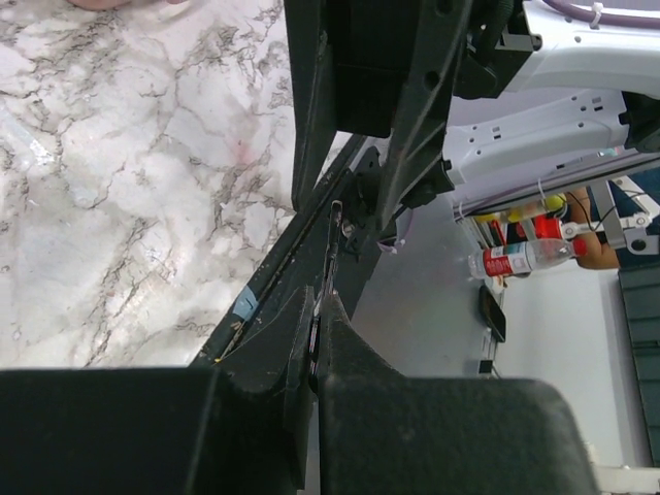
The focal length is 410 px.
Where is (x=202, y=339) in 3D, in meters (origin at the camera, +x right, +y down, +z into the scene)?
(-0.118, 0.079, 0.366)

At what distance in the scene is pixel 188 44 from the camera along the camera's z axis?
42.4 cm

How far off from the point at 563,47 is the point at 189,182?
0.342 meters

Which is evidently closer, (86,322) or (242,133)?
(86,322)

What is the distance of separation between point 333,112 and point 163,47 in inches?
9.79

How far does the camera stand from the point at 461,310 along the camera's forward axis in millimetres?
823

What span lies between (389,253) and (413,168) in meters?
0.408

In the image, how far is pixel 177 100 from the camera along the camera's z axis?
0.400 metres

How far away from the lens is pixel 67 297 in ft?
0.949

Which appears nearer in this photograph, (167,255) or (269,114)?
(167,255)

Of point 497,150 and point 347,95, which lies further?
point 497,150

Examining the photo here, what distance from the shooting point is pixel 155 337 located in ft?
1.093

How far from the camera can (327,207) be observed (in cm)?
55.4

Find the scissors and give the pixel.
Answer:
(333, 241)

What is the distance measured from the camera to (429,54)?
19.7 centimetres

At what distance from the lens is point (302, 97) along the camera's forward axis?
22.1cm

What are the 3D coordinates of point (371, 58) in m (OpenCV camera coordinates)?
(0.022, -0.112, 0.231)

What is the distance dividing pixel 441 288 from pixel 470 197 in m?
0.253
